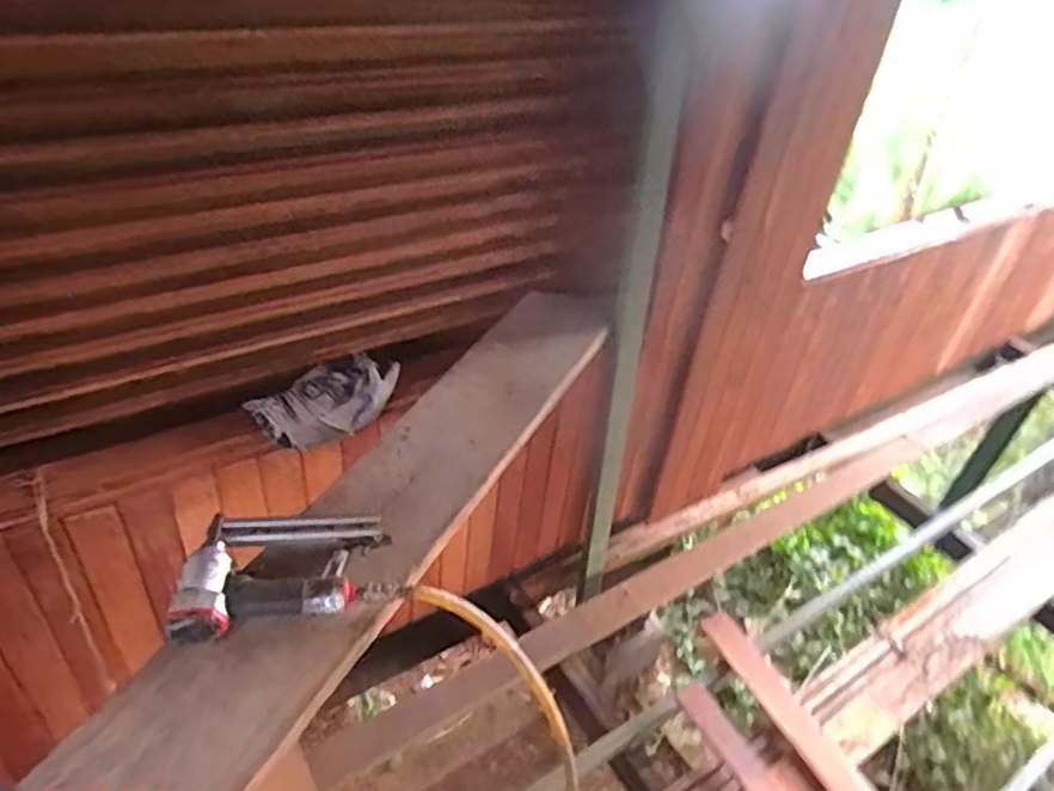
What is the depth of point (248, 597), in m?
0.848
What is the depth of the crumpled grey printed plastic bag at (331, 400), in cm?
117.2
